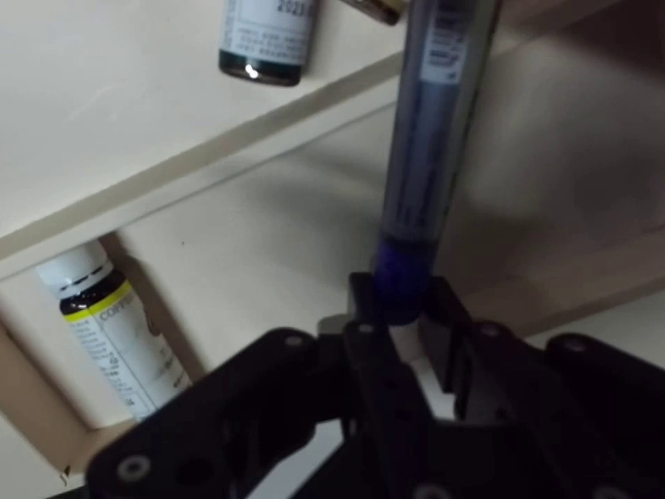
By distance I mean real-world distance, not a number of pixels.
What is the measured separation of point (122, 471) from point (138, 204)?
0.309 ft

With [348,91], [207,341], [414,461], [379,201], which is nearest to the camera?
[414,461]

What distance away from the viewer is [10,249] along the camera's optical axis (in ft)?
0.528

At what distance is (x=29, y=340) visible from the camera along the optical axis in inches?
7.60

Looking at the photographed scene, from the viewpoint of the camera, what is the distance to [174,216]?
173 mm

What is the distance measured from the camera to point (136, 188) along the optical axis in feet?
0.523

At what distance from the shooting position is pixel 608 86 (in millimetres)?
158

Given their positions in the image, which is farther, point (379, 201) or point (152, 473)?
point (379, 201)

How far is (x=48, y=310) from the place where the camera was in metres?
0.187

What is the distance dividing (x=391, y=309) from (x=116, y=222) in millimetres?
90

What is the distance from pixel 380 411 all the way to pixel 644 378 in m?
0.062

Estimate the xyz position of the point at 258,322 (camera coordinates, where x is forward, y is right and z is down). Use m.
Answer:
(0.192, -0.028, 0.028)

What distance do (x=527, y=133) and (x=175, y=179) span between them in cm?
11.0

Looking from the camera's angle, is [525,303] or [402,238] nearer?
[402,238]

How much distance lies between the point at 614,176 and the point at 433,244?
72 millimetres

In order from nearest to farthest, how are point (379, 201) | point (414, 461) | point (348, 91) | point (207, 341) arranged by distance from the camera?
point (414, 461), point (348, 91), point (379, 201), point (207, 341)

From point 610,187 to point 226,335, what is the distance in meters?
0.144

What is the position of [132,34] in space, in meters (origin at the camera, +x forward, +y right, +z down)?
(0.148, -0.059, -0.064)

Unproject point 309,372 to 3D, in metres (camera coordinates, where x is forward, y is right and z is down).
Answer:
(0.118, -0.005, 0.029)

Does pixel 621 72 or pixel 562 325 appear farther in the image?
pixel 562 325

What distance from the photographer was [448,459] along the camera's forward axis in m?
0.079

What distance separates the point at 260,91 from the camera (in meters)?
0.156

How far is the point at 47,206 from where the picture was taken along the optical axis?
0.170 m
